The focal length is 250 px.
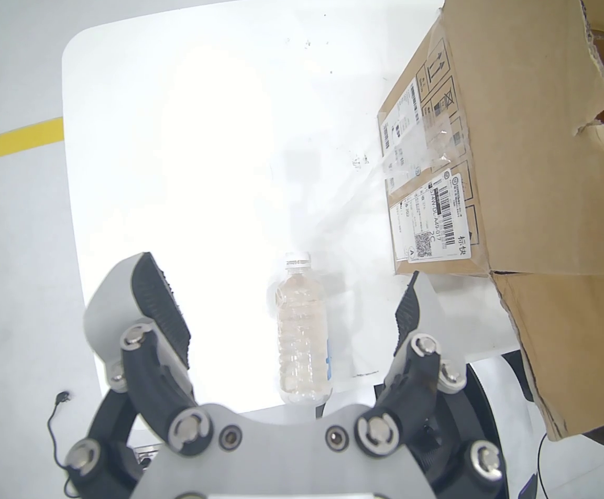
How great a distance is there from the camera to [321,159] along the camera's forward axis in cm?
36.3

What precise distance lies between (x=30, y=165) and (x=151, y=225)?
20.5 cm

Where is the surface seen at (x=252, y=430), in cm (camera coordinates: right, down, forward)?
(-1.2, 4.4, 5.7)

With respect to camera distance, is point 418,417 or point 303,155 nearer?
point 418,417

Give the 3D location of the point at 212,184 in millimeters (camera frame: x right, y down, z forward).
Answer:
(-124, -91, 342)

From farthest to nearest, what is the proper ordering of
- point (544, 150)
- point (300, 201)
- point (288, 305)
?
1. point (300, 201)
2. point (288, 305)
3. point (544, 150)

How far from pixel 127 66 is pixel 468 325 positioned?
2.049 feet

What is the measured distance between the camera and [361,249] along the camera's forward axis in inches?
14.17

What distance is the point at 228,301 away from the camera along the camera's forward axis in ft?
1.090

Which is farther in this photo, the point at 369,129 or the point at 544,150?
the point at 369,129

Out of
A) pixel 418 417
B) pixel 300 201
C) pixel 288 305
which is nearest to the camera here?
pixel 418 417

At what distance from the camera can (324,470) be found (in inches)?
1.99

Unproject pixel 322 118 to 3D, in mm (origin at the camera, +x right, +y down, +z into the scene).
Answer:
(30, -188, 367)

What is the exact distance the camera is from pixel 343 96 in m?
0.373

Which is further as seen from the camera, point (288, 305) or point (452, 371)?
point (288, 305)

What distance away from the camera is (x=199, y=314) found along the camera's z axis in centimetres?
32.6

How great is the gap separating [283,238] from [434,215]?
0.600 feet

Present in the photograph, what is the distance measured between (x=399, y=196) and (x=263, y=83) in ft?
0.822

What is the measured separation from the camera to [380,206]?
368mm

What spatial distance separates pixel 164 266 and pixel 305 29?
1.327ft

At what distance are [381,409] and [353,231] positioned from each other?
30.9 cm

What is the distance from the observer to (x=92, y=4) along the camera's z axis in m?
0.347

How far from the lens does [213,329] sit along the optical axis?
0.327m
